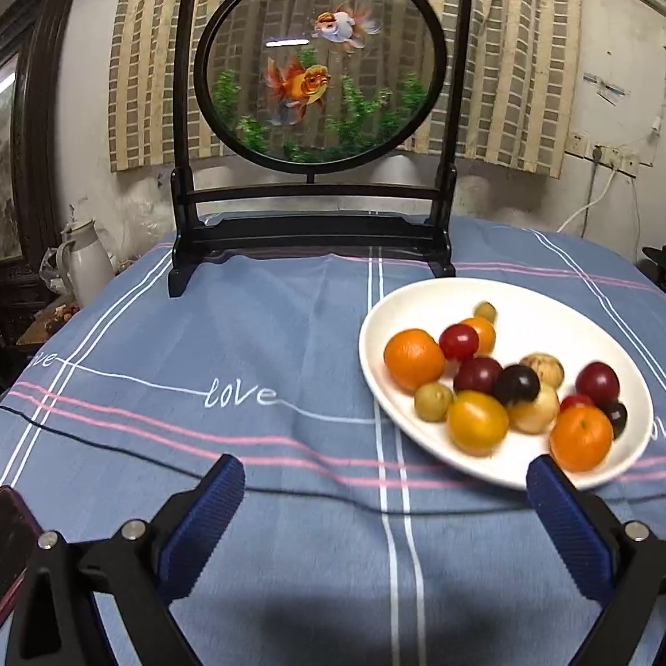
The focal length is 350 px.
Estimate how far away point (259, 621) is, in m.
0.13
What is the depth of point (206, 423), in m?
0.23
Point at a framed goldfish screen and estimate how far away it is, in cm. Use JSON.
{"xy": [321, 79], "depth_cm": 31.0}
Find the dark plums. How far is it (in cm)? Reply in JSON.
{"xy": [516, 384], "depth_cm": 20.6}
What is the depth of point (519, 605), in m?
0.15
